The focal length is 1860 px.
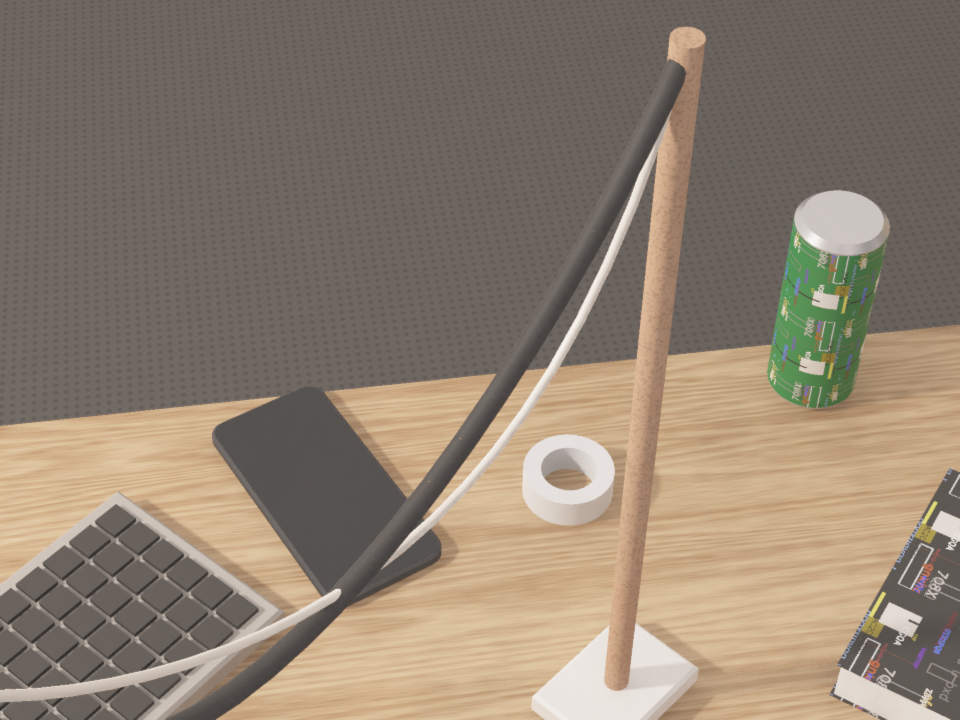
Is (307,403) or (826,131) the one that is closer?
(307,403)

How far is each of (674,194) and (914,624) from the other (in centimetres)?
36.3

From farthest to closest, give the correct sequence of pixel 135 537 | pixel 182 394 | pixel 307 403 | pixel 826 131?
pixel 826 131
pixel 182 394
pixel 307 403
pixel 135 537

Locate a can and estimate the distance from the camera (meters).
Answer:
[826,298], 1.046 meters

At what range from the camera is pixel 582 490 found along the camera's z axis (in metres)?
1.047

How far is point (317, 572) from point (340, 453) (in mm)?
87

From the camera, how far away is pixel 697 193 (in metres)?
2.269

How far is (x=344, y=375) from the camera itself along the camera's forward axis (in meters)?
2.053

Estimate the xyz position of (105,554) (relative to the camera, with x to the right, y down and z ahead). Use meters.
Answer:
(-0.205, 0.106, 1.015)

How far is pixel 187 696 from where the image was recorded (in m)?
0.957

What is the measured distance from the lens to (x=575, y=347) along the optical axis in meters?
2.086

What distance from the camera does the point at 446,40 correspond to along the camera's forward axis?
2.477 metres

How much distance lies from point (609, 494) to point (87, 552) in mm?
292

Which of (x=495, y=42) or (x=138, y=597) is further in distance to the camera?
(x=495, y=42)

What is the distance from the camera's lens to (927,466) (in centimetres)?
108.7

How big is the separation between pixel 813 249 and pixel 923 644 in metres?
0.223

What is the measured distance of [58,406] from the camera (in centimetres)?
201.7

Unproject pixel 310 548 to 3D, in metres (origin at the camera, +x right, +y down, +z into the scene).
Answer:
(-0.094, 0.104, 1.030)
